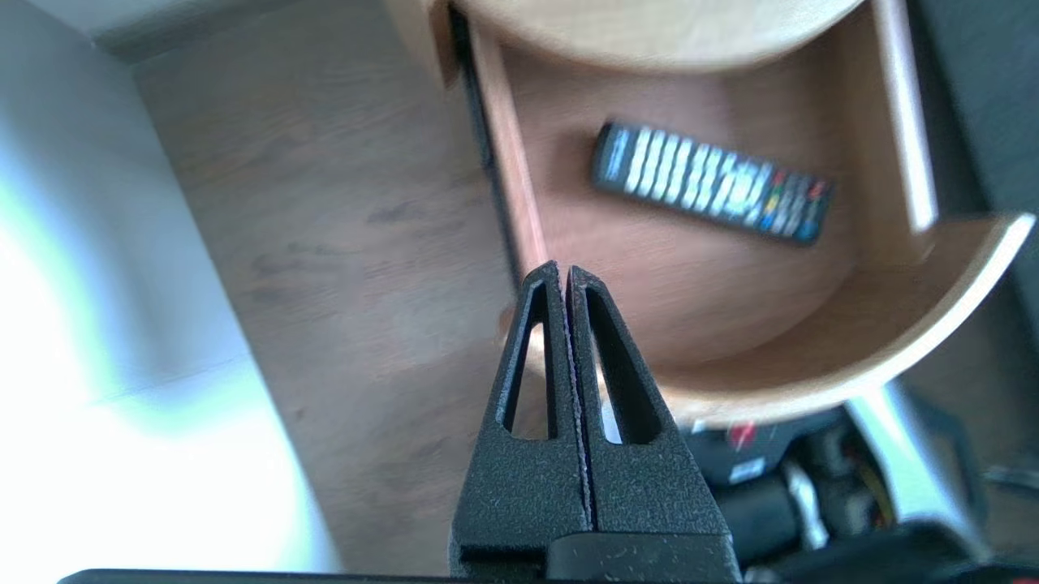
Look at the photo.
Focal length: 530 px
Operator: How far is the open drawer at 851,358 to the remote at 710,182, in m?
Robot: Looks like 0.156 metres.
